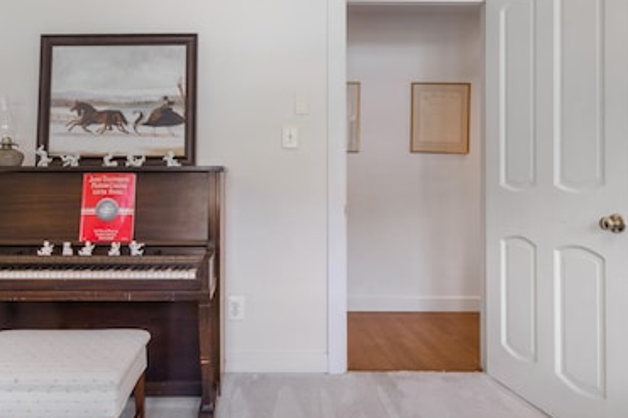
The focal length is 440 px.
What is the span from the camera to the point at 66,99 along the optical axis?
2.06 meters

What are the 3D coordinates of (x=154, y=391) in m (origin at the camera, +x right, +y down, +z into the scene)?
(-0.74, 0.83, 1.96)

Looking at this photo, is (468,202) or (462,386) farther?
(468,202)

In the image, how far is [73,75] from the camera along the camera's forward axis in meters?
2.07

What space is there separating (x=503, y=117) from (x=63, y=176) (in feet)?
6.85

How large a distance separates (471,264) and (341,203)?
1.80 m

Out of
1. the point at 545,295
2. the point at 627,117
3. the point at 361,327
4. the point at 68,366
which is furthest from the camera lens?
the point at 361,327

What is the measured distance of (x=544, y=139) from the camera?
6.59 feet

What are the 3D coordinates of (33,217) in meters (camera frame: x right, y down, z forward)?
(-1.26, 0.04, 1.81)

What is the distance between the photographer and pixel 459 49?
11.8ft

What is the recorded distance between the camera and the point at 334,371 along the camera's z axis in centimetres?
235

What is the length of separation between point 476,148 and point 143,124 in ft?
8.66

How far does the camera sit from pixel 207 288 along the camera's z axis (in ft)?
5.52

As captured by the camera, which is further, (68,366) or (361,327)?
(361,327)

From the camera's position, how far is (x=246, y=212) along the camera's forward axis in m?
2.29

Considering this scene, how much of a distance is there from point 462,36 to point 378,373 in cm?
262

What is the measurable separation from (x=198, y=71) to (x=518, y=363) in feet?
6.87

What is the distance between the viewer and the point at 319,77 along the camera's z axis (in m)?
2.30

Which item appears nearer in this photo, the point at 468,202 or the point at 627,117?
the point at 627,117

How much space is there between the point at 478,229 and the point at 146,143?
105 inches

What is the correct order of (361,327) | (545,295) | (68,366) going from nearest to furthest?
(68,366) → (545,295) → (361,327)

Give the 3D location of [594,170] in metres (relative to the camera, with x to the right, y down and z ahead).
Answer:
(1.02, -0.15, 1.79)

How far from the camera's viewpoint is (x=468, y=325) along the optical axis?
3372mm
